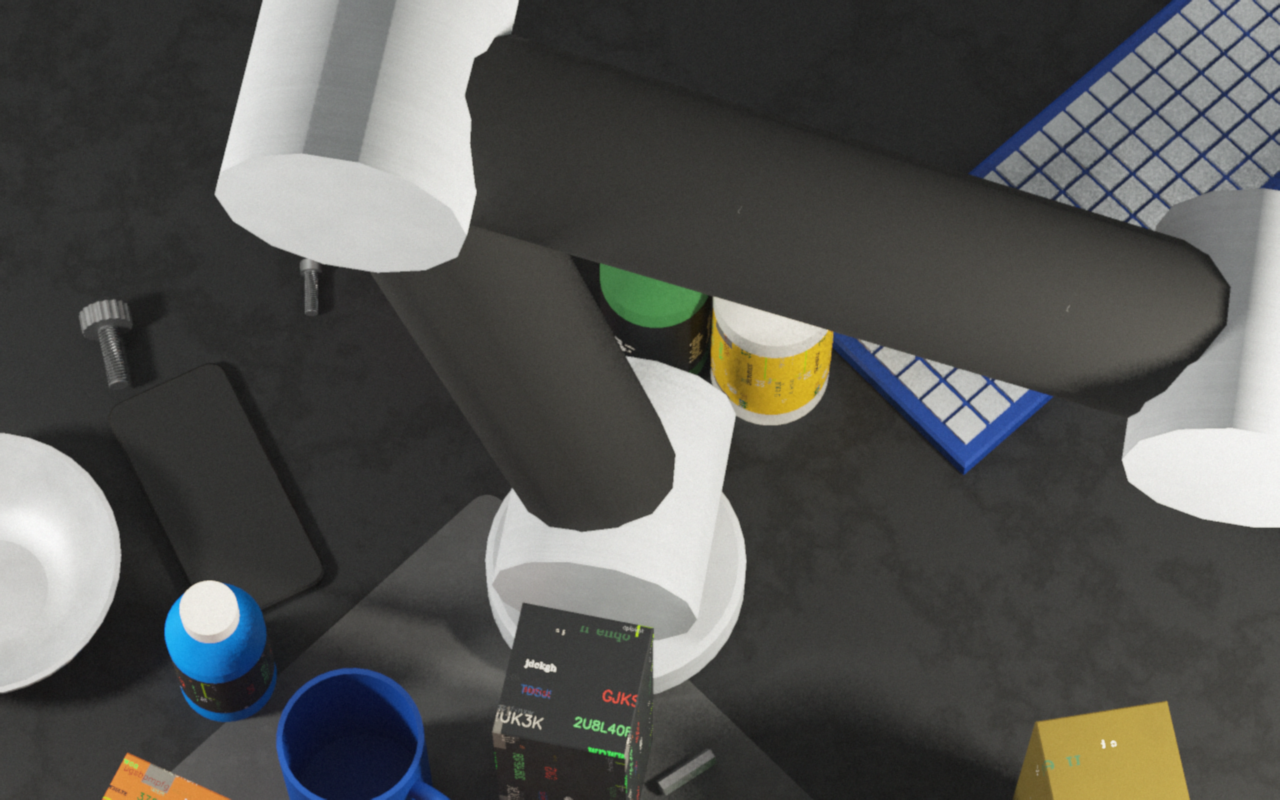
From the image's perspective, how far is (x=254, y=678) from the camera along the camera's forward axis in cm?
211.8

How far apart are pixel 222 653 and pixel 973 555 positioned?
0.425 m

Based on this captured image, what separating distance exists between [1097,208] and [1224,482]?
520 millimetres

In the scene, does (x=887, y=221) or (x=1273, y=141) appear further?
(x=1273, y=141)

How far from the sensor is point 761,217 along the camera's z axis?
66.52 inches

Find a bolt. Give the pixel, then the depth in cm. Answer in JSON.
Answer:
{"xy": [311, 284], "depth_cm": 225.3}

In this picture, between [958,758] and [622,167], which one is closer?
[622,167]

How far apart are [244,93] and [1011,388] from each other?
26.76 inches

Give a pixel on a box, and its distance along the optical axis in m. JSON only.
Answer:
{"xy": [575, 708], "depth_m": 1.972}

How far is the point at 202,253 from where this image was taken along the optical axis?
2.271m

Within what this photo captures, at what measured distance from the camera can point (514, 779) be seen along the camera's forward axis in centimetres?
203.3

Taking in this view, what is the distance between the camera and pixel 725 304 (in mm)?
2131

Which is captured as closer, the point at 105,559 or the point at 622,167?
the point at 622,167

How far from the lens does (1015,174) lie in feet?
7.453

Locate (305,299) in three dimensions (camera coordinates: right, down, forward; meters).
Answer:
(-0.191, -0.057, 2.252)

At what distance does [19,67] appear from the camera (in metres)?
2.318

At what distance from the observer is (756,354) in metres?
2.142

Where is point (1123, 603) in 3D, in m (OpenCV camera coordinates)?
(0.268, 0.113, 2.187)

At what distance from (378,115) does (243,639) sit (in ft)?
1.719
